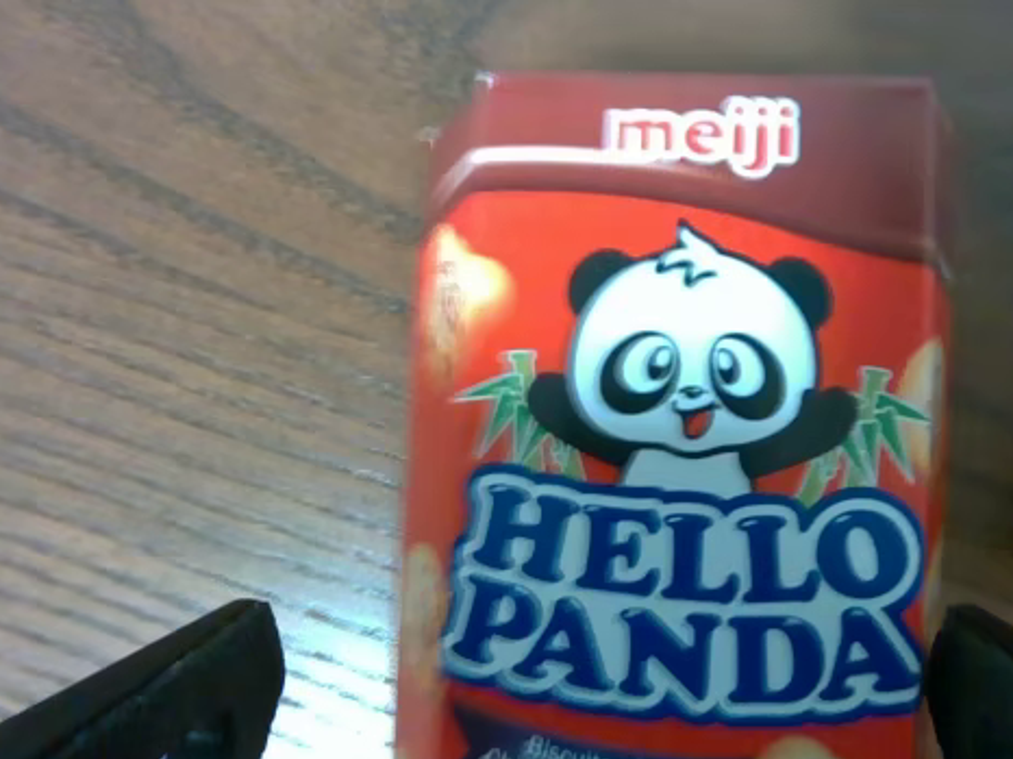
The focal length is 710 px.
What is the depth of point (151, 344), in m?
0.13
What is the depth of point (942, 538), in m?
0.13
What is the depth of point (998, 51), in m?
0.13
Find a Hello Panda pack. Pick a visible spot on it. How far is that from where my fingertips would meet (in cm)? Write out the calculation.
Where the fingertips would meet: at (591, 642), depth ≈ 9.5 cm
Hello Panda pack: at (677, 383), depth ≈ 8.7 cm
Forward = object depth − fingertip depth = 8.7 − 9.5 = -0.8 cm
Right of the fingertips ≈ 1.1 cm
Down from the fingertips ≈ -3.5 cm
Distance = √(forward² + right² + down²) = √((-0.8)² + 1.1² + (-3.5)²) = 3.8 cm
